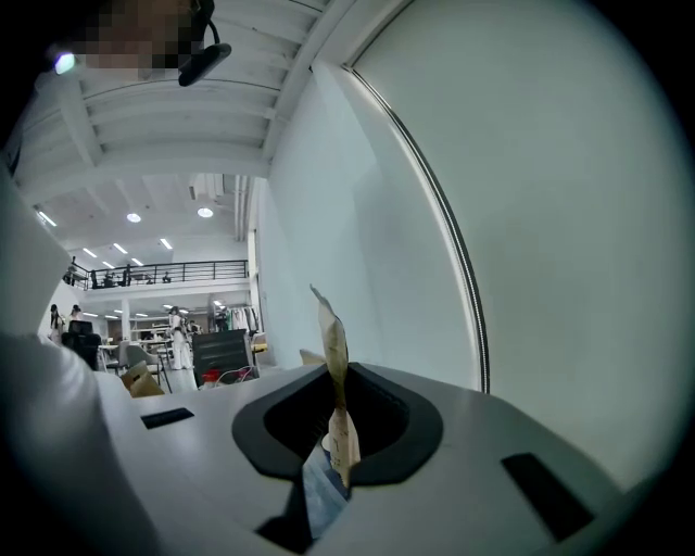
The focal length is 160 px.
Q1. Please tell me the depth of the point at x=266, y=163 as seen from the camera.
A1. Roughly 139.6 centimeters.

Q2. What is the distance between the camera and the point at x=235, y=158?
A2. About 119.2 centimeters from the camera.

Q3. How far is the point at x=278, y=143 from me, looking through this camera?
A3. The point at x=278, y=143 sits about 123.3 centimeters away.

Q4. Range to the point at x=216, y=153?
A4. Looks like 107.2 centimeters.

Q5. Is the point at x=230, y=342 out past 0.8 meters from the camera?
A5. yes

